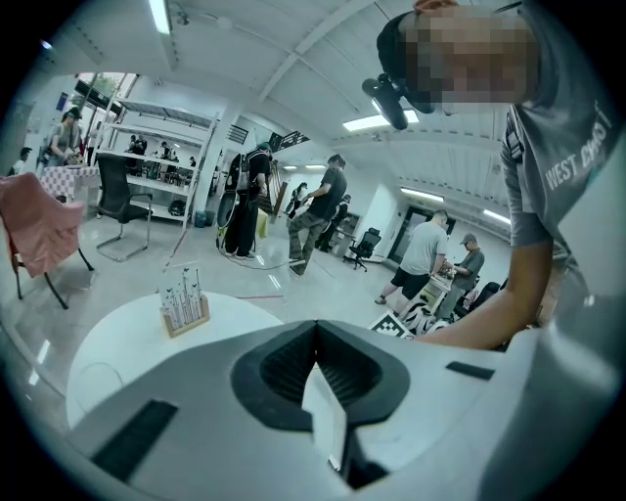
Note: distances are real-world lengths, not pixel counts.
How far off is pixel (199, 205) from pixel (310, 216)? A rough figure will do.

220 cm

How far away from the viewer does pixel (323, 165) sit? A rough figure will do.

426 cm

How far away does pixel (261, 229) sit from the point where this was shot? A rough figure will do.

214 cm

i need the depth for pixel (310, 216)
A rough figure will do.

178 cm

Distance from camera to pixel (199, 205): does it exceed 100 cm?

Yep

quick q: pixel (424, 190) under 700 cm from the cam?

Yep

